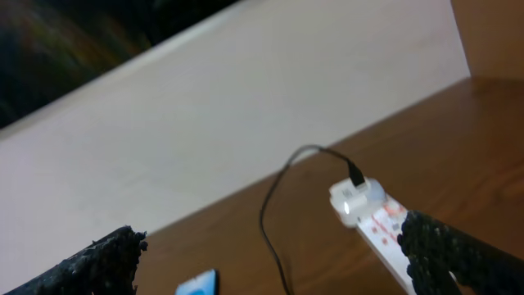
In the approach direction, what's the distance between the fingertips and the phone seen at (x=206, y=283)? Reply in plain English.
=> Something like 8.1 inches.
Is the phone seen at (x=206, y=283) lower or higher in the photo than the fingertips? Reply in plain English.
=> The phone seen at (x=206, y=283) is lower in the photo.
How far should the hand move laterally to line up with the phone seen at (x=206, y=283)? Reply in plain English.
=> Close to 3.2 inches to the left.
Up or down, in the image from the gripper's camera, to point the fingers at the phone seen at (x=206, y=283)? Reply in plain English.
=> Down.
